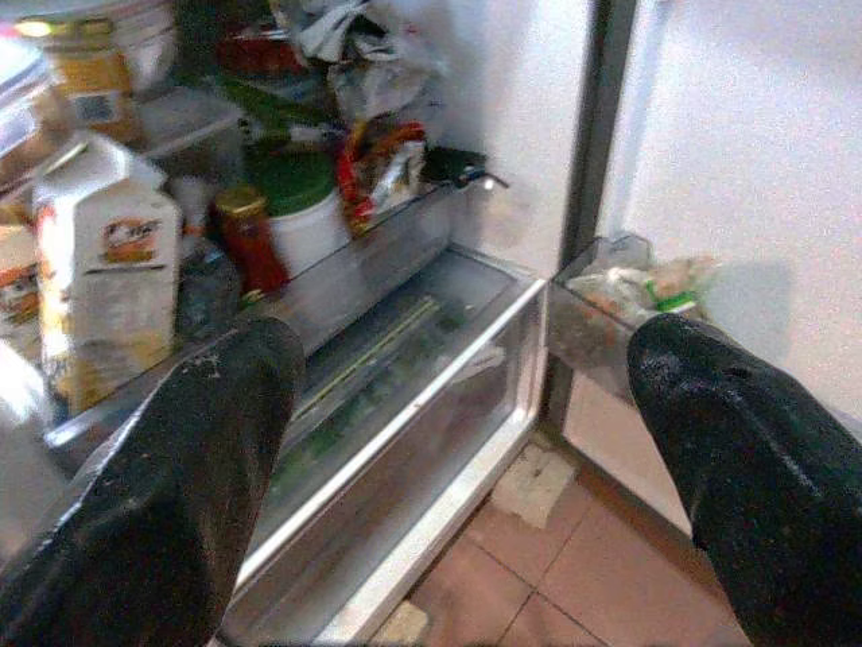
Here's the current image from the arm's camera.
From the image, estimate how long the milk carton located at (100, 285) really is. 18.4 centimeters
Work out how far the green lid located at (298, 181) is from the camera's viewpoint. 50.5 centimeters
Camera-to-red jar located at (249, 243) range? 47.4 centimeters
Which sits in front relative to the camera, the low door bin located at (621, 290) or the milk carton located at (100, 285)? the milk carton
